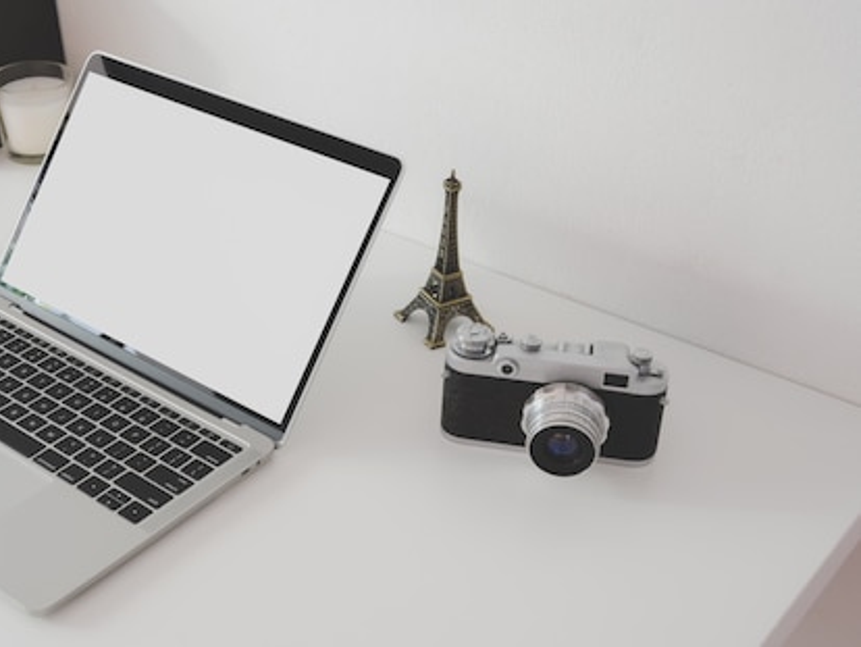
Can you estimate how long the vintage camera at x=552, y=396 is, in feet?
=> 0.5 feet
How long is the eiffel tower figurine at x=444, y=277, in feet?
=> 0.4 feet
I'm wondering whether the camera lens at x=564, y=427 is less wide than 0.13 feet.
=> no
